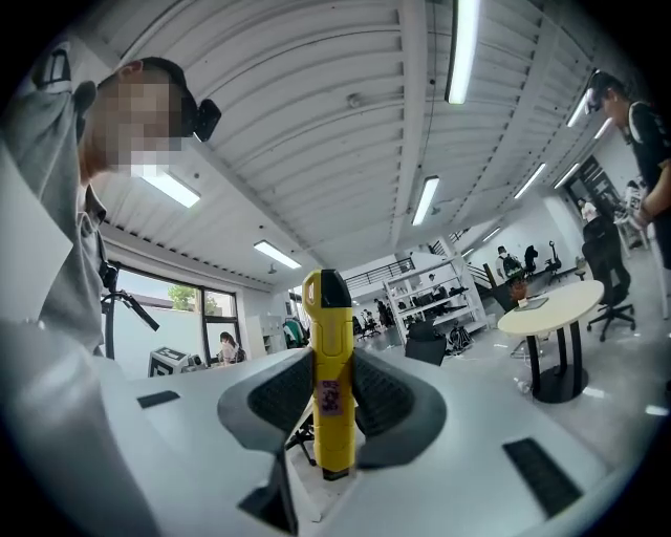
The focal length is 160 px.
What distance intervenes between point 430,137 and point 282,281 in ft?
14.971

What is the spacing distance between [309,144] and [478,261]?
5.938 meters

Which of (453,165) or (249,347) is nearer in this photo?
(453,165)

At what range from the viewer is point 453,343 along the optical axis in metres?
2.616

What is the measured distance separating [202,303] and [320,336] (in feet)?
12.544

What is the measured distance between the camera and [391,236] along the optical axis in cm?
378.5

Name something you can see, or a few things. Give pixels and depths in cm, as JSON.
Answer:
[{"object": "utility knife", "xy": [327, 372], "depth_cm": 9.7}]

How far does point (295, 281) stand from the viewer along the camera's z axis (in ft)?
14.840

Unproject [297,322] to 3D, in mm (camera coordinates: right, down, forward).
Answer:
(-1125, 1580, 5084)

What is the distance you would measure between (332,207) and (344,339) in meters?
2.516

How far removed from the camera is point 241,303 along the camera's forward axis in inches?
143.07

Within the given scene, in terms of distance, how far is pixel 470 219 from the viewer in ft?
11.442

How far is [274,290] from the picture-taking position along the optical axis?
15.248 feet

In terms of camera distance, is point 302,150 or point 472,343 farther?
point 472,343

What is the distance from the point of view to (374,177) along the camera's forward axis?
198.0 centimetres

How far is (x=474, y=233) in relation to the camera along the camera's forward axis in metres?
3.959

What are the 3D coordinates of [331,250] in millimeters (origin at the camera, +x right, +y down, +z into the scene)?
(6, -572, 3748)

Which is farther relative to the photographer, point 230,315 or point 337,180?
point 230,315
